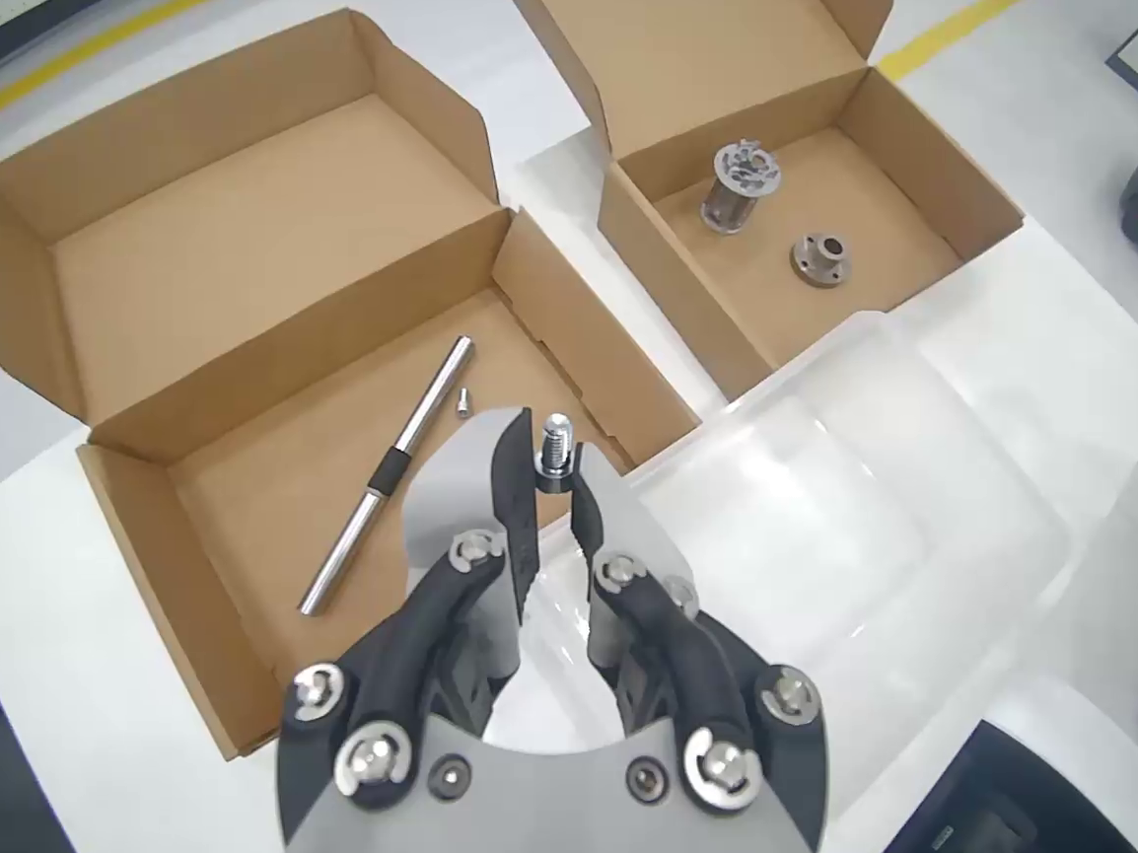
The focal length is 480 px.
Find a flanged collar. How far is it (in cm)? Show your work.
Position in the image: (821, 256)
Endpoints: (819, 234), (819, 287)
Apparent span = 287 − 234 = 53 px
True span ≈ 4.7 cm
Depth = focal length × true span ÷ apparent span = 480 × 4.7 ÷ 53 = 42.6 cm
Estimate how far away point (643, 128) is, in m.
0.37
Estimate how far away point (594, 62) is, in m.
0.36
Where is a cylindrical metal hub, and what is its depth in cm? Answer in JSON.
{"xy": [743, 185], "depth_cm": 37.3}
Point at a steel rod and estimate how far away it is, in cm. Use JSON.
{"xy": [396, 474], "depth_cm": 33.5}
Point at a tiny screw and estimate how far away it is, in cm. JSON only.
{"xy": [464, 399], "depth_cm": 36.0}
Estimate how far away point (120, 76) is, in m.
0.95
